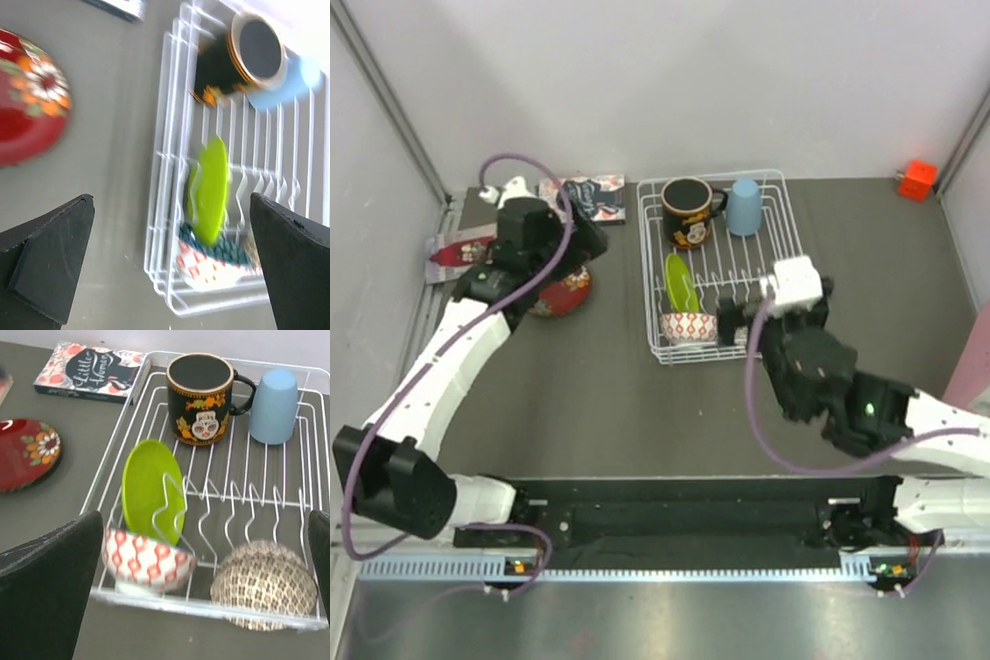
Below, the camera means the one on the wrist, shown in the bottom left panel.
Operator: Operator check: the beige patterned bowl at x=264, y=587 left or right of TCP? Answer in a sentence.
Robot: The lateral correction needed for the beige patterned bowl at x=264, y=587 is to the right.
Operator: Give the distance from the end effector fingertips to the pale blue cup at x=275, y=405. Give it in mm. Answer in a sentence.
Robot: The distance separating the pale blue cup at x=275, y=405 from the fingertips is 420 millimeters.
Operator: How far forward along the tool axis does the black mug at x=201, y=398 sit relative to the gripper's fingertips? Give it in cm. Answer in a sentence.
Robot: The approach-axis offset between the TCP and the black mug at x=201, y=398 is 32 centimeters.
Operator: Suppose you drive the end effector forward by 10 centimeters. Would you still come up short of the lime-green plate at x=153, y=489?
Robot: Yes.
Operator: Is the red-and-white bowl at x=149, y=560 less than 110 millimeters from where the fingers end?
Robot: No.
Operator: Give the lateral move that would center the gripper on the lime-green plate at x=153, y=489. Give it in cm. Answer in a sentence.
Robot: To line the gripper up with the lime-green plate at x=153, y=489, it needs to move 7 centimeters to the left.
